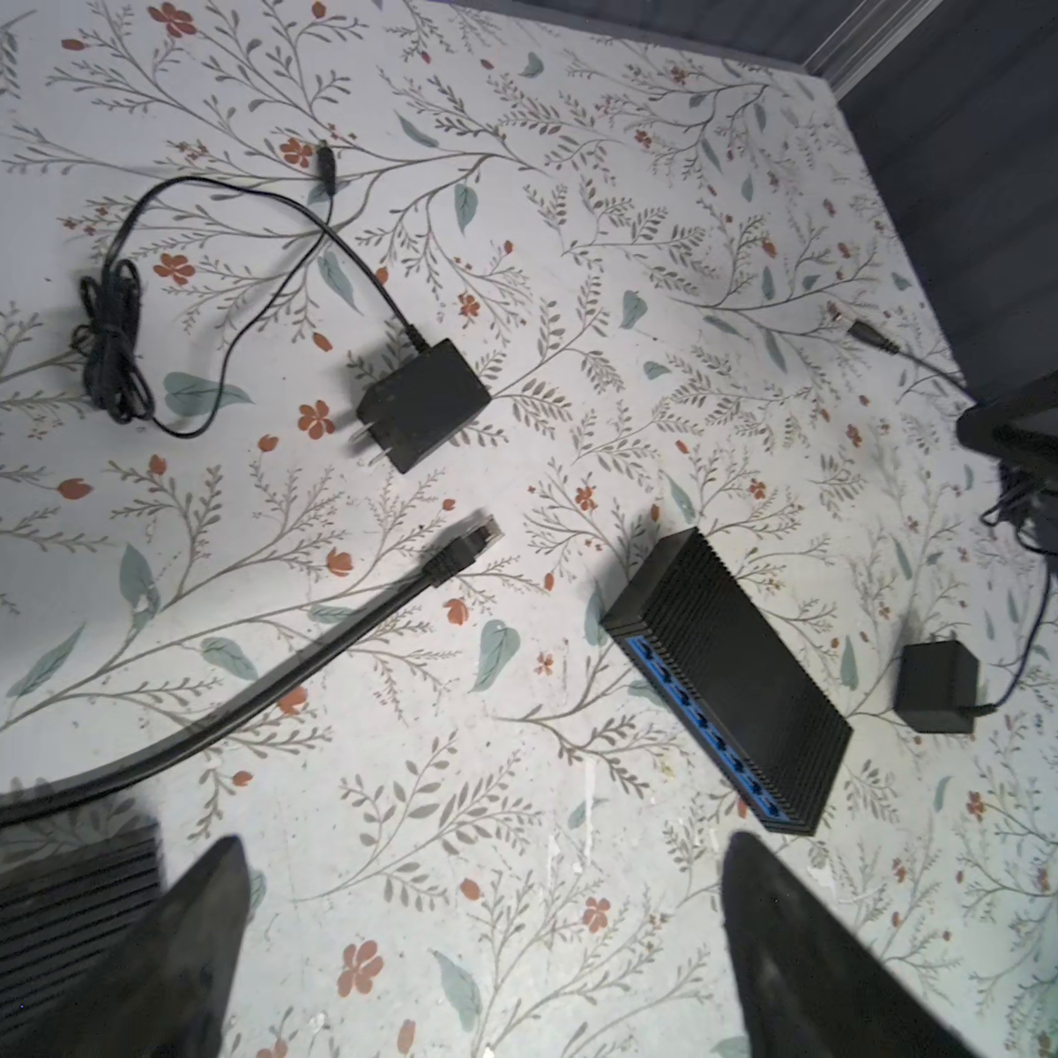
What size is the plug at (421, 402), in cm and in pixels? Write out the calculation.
True span ≈ 5.4 cm
Edges: (375, 440), (469, 365)
Span in the image = √((469 − 375)² + (440 − 365)²) = 120 px
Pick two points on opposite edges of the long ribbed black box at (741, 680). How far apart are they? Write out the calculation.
True span ≈ 6.9 cm
Edges: (685, 726), (785, 646)
Span in the image = √((785 − 685)² + (726 − 646)²) = 128 px
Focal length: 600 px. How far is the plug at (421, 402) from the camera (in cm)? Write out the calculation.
Depth = focal length × true span ÷ span in the image = 600 × 5.4 ÷ 120 = 27.0 cm
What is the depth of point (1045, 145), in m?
0.507
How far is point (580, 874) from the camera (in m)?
0.263
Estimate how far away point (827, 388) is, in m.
0.448
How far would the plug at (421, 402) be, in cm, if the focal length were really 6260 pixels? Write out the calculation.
Depth = focal length × true span ÷ span in the image = 6260 × 5.4 ÷ 120 = 281.7 cm
